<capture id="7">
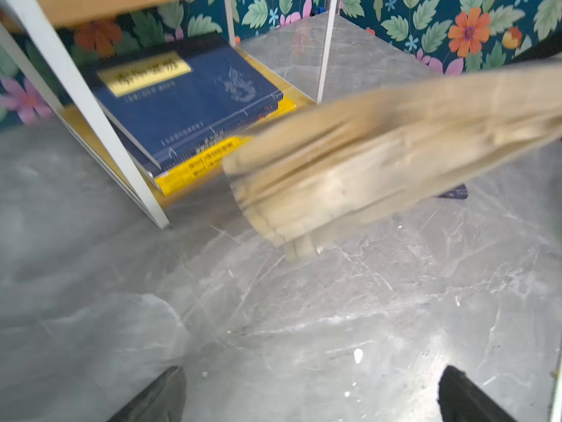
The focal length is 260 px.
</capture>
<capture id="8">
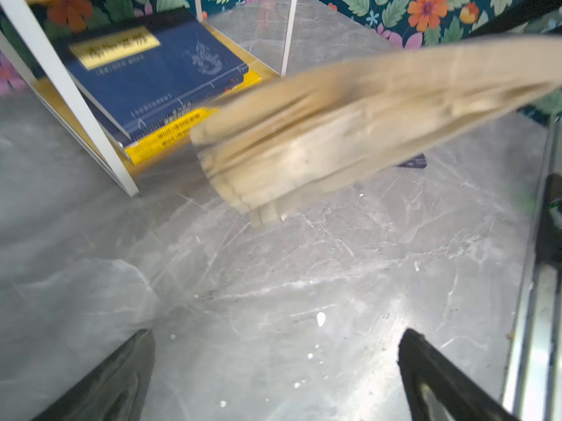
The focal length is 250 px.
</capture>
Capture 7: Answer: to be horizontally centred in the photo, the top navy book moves right.
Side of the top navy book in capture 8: left.
